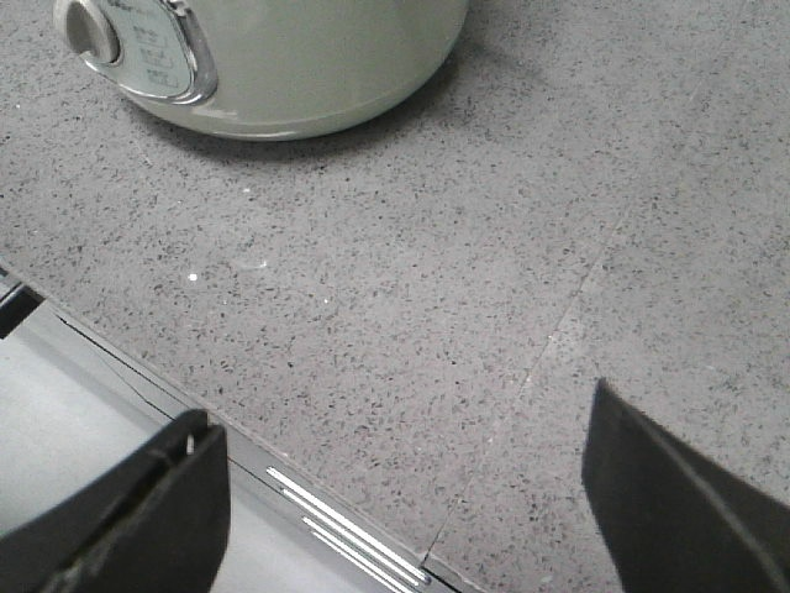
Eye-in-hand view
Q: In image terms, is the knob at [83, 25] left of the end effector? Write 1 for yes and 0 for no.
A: 1
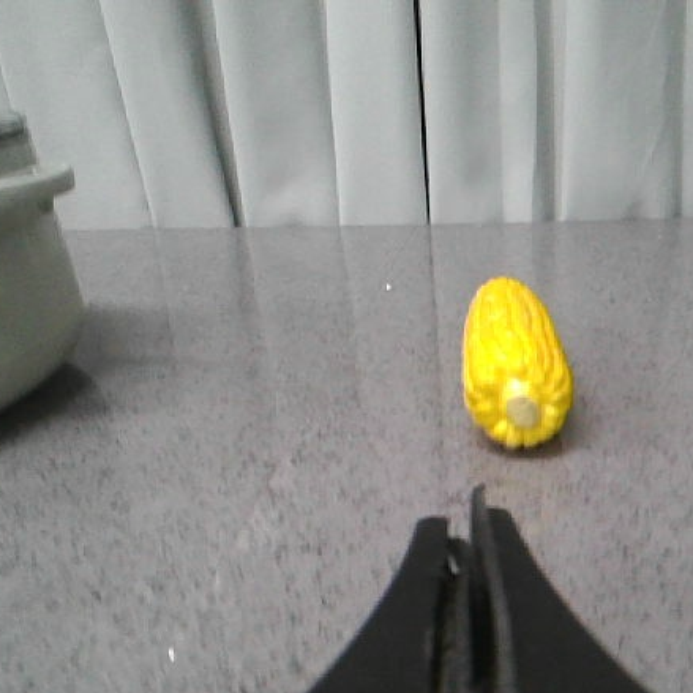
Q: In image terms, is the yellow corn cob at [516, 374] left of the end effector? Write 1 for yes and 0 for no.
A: 0
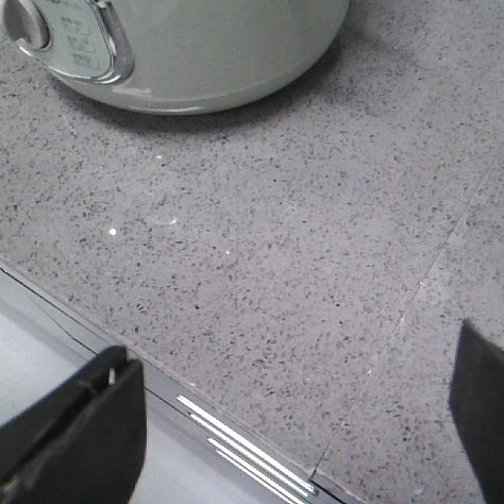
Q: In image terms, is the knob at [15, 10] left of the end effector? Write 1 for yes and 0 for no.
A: 1
